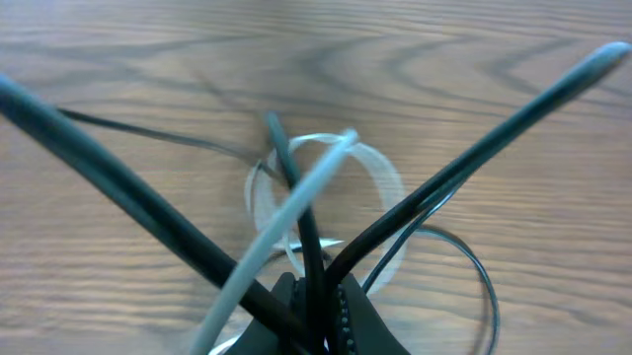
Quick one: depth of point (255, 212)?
0.298 metres
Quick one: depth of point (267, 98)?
0.321 metres
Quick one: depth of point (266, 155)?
0.309 metres
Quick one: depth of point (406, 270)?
0.289 metres
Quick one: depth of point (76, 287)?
0.282 metres
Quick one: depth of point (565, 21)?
0.346 metres
